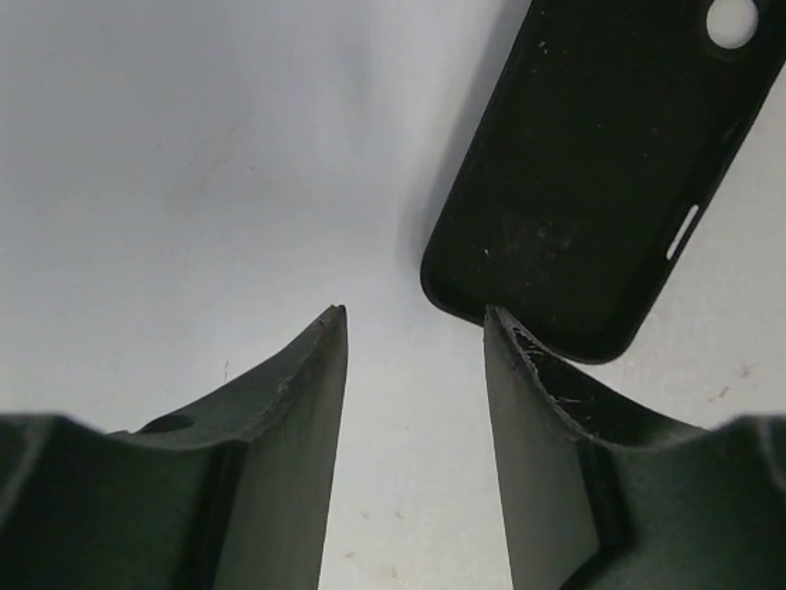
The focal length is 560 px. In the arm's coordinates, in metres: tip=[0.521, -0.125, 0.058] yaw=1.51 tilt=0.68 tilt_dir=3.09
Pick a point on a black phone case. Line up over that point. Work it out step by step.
Black phone case: pixel (619, 118)
Going straight down, the gripper lands at: (414, 276)
Offset right in the picture ≈ 0.063 m
Offset up in the picture ≈ 0.052 m
Picture right, in the arm's axes = (cos(yaw), sin(yaw)) = (cos(1.51), sin(1.51)) = (0.061, 0.998)
Picture up, in the arm's axes = (-sin(yaw), cos(yaw)) = (-0.998, 0.061)
Move = offset right · picture right + offset up · picture up = 0.063 · (0.061, 0.998) + 0.052 · (-0.998, 0.061) = (-0.048, 0.066) m
New position = tip + move = (0.521, -0.125) + (-0.048, 0.066) = (0.473, -0.059) m
Distance to move = √((-0.048)² + 0.066²) = 0.082 m
Lined up to begin with (within 0.02 m)? 0.082 ≥ 0.02, so no
